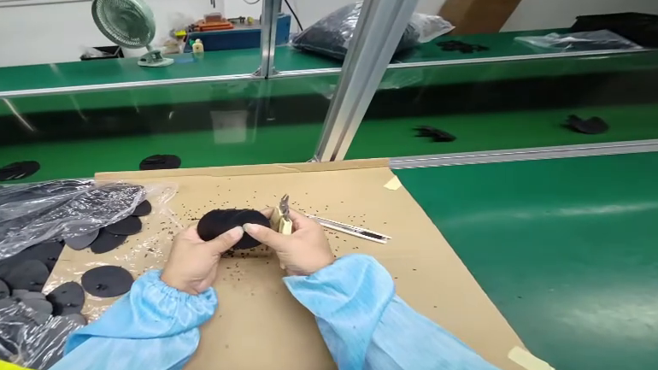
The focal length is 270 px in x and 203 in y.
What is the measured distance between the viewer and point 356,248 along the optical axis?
0.426 m

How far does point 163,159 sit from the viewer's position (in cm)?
48.8

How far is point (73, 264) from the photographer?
0.275 m

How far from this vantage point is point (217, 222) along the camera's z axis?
0.963 ft

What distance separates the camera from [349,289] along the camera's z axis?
28.7 centimetres

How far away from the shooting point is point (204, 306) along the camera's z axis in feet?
0.847

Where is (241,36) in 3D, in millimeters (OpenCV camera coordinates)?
(-399, -942, 1242)

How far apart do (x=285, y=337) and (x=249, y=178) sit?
0.316m

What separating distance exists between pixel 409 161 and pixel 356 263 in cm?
30.1

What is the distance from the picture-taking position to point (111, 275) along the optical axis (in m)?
0.283

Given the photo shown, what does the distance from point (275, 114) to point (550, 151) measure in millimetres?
1224

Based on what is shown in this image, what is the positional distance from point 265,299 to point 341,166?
329 mm

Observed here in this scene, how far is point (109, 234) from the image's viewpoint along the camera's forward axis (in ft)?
1.067

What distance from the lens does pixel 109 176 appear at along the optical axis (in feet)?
1.278

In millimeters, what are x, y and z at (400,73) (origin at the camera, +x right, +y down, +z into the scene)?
(266, -612, 1317)

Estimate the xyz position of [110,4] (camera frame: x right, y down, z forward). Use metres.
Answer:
(-0.686, -0.808, 0.709)

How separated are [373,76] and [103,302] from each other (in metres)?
0.520
